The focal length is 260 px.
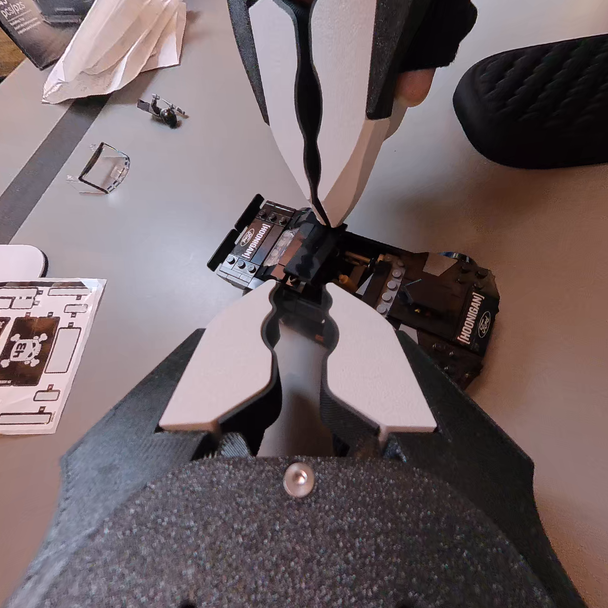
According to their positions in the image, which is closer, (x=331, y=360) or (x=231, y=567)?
(x=231, y=567)

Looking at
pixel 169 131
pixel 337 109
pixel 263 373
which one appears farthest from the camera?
pixel 169 131

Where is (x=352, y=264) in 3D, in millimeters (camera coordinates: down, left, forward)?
(-24, -30, 158)

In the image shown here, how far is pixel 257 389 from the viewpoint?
71 millimetres

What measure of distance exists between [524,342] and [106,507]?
196mm

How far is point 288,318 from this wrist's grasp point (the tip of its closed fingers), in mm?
26

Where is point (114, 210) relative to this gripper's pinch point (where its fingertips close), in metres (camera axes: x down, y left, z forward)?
(-0.075, 0.169, 0.086)

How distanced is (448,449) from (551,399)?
12.9cm

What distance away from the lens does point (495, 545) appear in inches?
1.64

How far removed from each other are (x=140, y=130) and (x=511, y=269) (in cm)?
36.4

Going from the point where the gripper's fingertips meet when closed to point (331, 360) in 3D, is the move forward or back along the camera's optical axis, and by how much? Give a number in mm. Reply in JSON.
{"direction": "back", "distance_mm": 62}

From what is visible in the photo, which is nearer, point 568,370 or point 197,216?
point 568,370

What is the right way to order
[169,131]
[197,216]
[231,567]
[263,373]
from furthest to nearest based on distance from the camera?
[169,131], [197,216], [263,373], [231,567]

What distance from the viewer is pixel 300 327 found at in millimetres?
161

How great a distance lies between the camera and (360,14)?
8.1 cm

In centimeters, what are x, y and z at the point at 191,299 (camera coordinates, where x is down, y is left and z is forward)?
(-0.4, 8.2, 18.6)

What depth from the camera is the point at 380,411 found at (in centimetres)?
6.6

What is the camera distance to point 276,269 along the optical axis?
5.81 inches

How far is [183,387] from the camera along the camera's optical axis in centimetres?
7.1

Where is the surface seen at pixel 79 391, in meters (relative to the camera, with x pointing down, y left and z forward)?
(0.058, 0.148, 0.168)

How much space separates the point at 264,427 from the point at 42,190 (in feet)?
1.103

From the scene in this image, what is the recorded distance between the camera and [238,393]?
7.0 cm

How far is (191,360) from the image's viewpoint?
3.12 inches

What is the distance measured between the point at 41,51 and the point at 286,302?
1.666 ft

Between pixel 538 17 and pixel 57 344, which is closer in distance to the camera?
pixel 57 344

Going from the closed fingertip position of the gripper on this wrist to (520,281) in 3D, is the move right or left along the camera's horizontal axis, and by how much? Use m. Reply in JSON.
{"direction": "right", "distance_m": 0.140}

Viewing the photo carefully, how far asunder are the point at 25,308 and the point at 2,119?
11.89 inches
